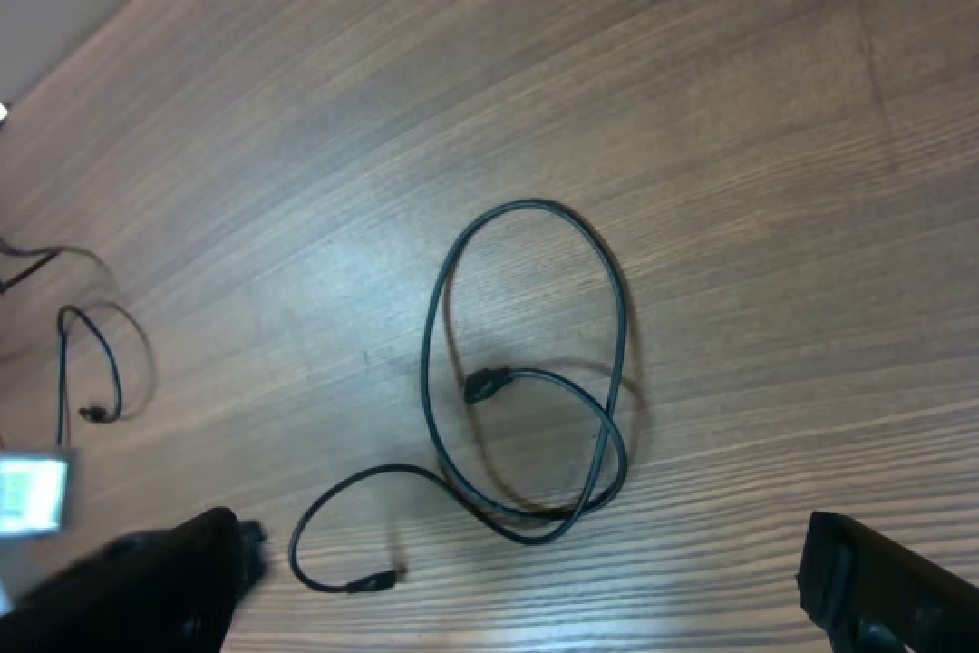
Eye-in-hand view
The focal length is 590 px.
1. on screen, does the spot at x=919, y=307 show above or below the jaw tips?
Above.
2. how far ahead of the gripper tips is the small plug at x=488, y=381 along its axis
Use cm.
Approx. 29.4 centimeters.
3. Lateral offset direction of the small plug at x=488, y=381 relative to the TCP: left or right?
Left.
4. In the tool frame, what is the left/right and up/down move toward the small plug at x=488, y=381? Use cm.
Left: 3.3 centimeters, then down: 14.0 centimeters.
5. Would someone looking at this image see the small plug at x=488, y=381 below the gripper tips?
No.
